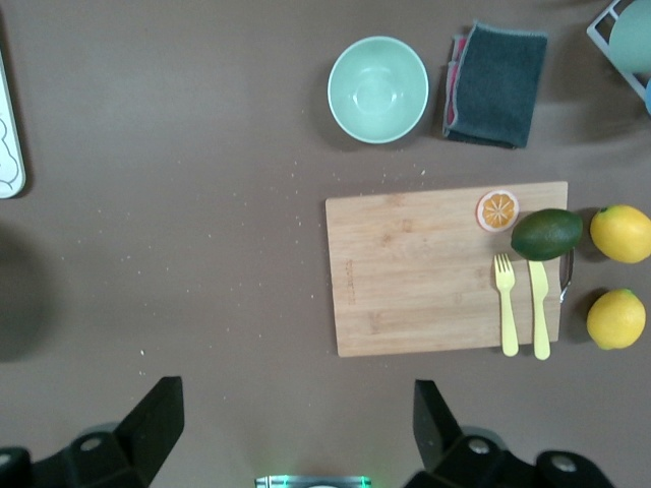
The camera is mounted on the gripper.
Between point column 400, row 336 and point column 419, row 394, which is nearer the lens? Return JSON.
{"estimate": "point column 419, row 394"}

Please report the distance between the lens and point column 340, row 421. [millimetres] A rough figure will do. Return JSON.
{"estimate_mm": 635}

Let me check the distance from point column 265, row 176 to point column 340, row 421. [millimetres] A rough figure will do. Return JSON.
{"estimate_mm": 405}

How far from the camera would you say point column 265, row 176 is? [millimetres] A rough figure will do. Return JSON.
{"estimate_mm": 547}

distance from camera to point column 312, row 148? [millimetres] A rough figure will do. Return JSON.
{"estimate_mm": 537}

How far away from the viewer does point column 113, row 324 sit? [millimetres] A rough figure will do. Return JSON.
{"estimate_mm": 604}

